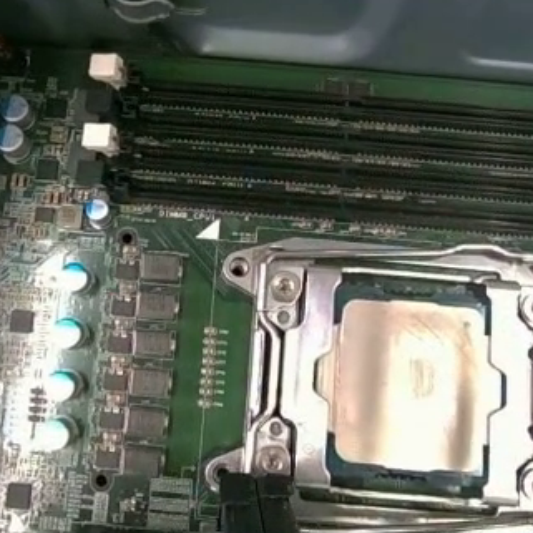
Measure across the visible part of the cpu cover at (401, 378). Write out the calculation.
Actual size ≈ 7.5 cm
Endpoints: (397, 531), (406, 249)
Size in the image = √((406 - 397)² + (531 - 249)²) = 282 px
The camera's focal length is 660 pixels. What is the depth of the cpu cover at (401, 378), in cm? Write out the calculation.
Distance from the camera = focal length × actual size / size in the image = 660 × 7.5 / 282 = 17.6 cm
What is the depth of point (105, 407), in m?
0.178
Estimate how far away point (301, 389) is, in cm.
17.3
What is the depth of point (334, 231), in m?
0.186
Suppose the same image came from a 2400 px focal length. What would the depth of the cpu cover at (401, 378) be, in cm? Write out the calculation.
Distance from the camera = focal length × actual size / size in the image = 2400 × 7.5 / 282 = 63.8 cm
